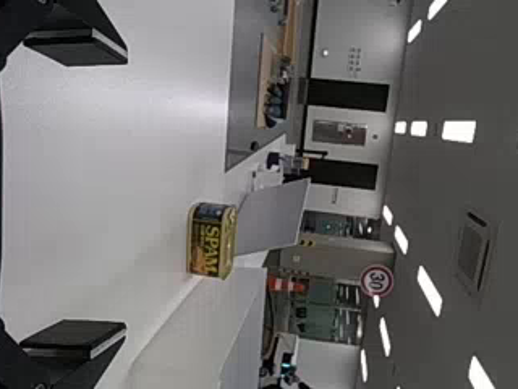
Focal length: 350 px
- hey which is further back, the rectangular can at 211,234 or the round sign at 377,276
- The round sign.
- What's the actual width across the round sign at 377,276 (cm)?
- 42.1 cm.
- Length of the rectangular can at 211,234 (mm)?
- 93 mm.
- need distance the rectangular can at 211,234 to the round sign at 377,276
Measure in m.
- 4.730 m.
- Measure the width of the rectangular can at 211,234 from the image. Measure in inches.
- 2.4 in.
